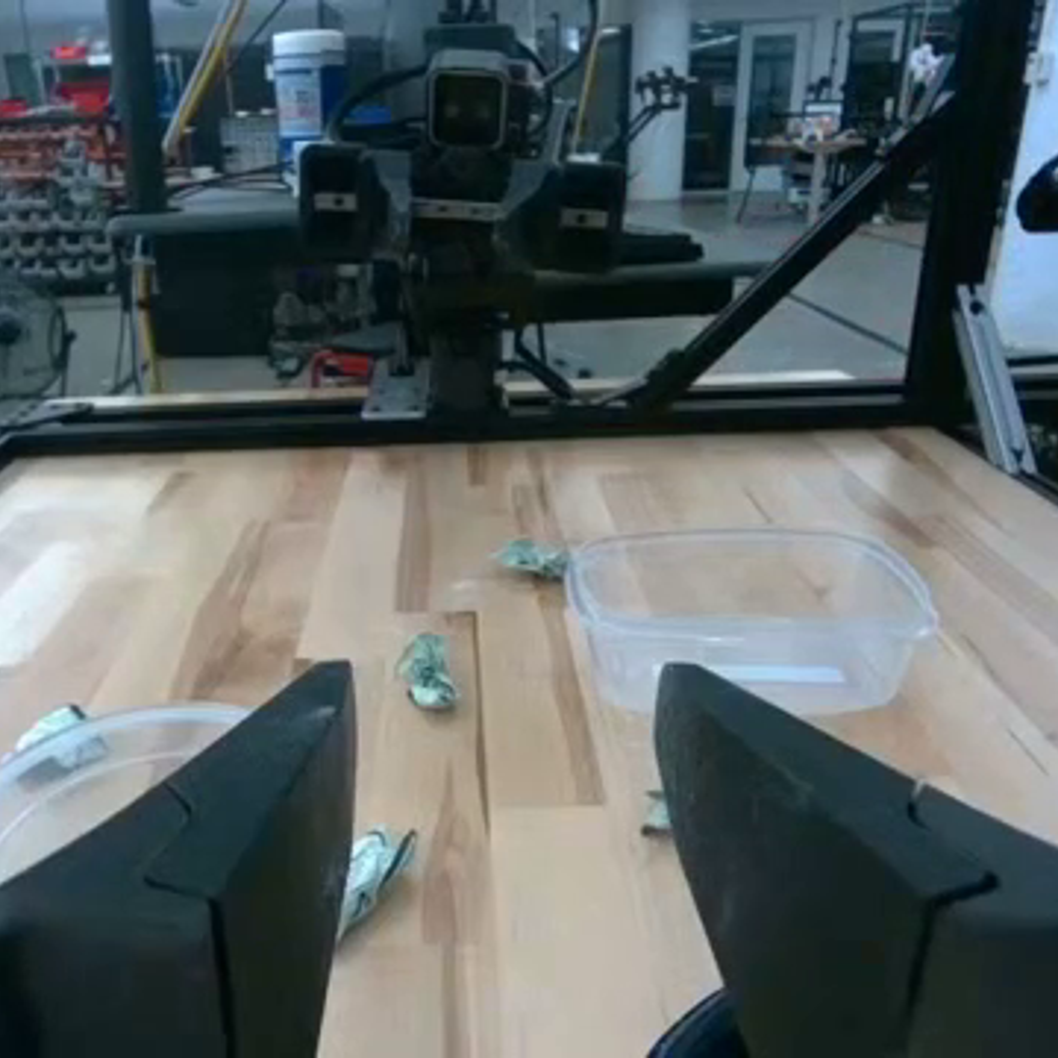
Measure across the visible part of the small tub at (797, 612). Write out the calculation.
True size ≈ 15.6 cm
Edges: (583, 621), (936, 621)
Size in pixels = 936 − 583 = 353 px
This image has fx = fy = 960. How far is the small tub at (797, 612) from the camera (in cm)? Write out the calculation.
Distance = focal length × true size ÷ size in pixels = 960 × 15.6 ÷ 353 = 42.4 cm
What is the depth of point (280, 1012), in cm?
7.4
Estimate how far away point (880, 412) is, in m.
0.705
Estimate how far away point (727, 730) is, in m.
0.087
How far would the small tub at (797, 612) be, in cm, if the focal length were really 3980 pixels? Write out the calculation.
Distance = focal length × true size ÷ size in pixels = 3980 × 15.6 ÷ 353 = 175.9 cm
